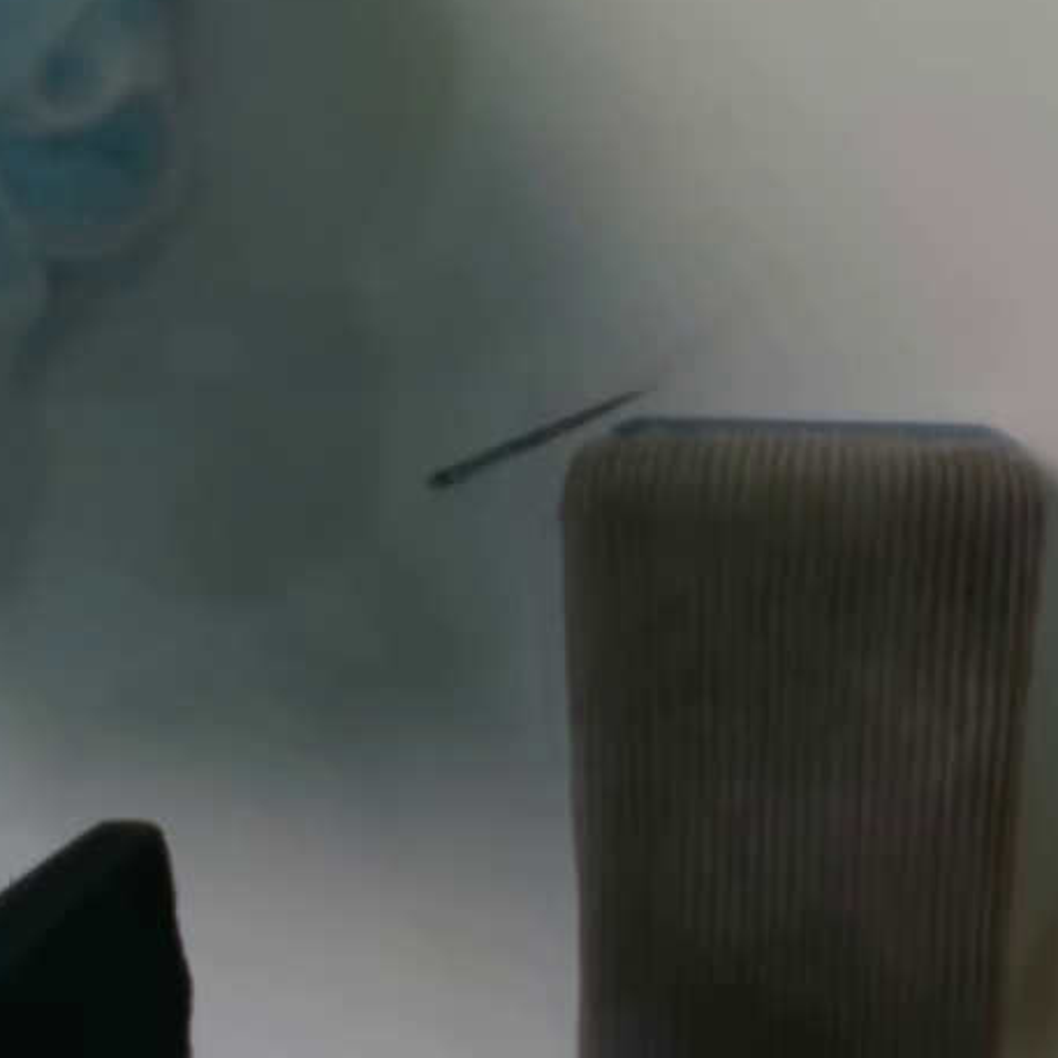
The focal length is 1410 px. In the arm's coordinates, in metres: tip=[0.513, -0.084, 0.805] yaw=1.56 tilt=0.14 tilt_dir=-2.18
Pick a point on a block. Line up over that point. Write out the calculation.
Block: at (804, 737)
Where the gripper would land: (738, 626)
Error right in the picture ≈ 0.008 m
Error up in the picture ≈ -0.014 m
Picture right, in the arm's axes = (cos(yaw), sin(yaw)) = (cos(1.56), sin(1.56)) = (0.011, 1.000)
Picture up, in the arm's axes = (-sin(yaw), cos(yaw)) = (-1.000, 0.011)
Move = error right · picture right + error up · picture up = 0.008 · (0.011, 1.000) + (-0.014) · (-1.000, 0.011) = (0.014, 0.008) m
Target = tip + move = (0.513, -0.084) + (0.014, 0.008) = (0.527, -0.076) m
Distance to move = √(0.014² + 0.008²) = 0.016 m
Lined up before moving (within 0.02 m)? 0.016 < 0.02, so yes
